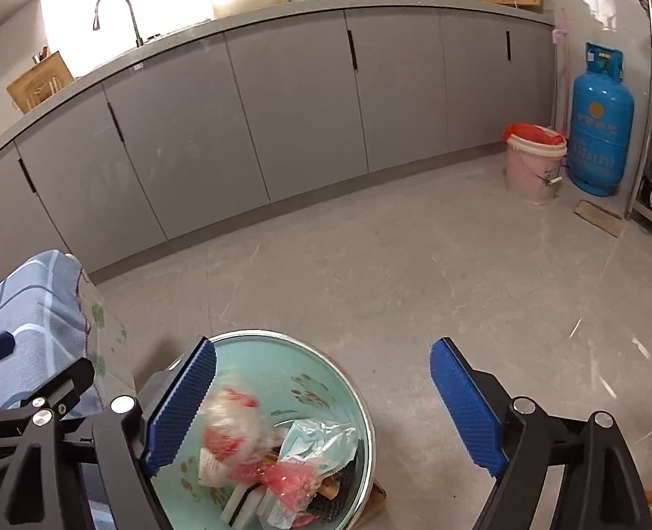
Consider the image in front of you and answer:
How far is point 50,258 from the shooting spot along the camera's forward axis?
400 millimetres

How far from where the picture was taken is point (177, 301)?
96.1cm

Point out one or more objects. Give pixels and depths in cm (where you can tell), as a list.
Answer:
- mint-green trash bin (321, 357): 26.0 cm
- blue gas cylinder (600, 121)
- red bag (290, 481): 23.3 cm
- pink bucket (533, 168): 93.8 cm

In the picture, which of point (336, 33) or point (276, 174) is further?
point (276, 174)

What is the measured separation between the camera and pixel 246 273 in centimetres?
100.6

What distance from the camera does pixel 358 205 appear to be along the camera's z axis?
1.192 metres

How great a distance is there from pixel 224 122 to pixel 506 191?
1104 mm

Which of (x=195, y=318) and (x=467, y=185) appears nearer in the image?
(x=195, y=318)

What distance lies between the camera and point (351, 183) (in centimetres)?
123.4

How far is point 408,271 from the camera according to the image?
0.899 metres

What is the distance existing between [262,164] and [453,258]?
716 millimetres

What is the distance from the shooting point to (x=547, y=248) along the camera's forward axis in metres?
0.851

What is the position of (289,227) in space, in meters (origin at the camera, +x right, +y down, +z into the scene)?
(-0.135, -0.140, 1.162)

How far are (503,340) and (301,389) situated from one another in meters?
0.555

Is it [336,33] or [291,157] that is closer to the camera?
[336,33]

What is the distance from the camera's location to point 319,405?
373 mm

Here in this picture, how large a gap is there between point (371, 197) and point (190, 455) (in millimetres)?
1107

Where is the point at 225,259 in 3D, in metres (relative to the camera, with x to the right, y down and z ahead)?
(-0.354, -0.019, 1.083)
